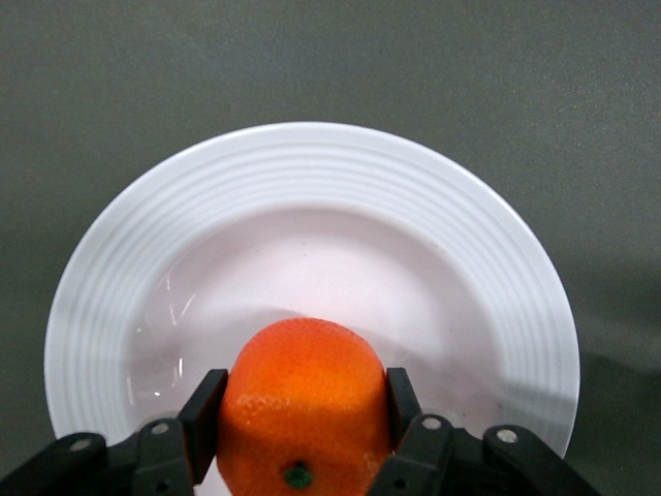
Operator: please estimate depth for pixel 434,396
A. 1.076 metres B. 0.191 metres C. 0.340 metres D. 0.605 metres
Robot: B
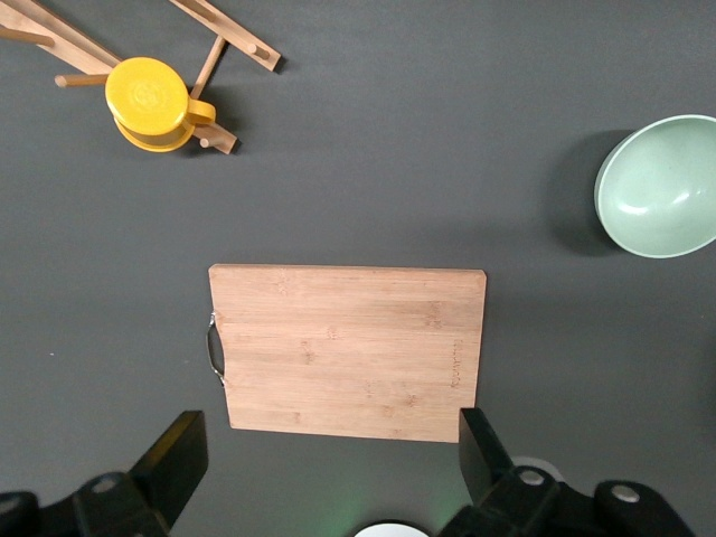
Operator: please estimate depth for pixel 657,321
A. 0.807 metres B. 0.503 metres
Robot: B
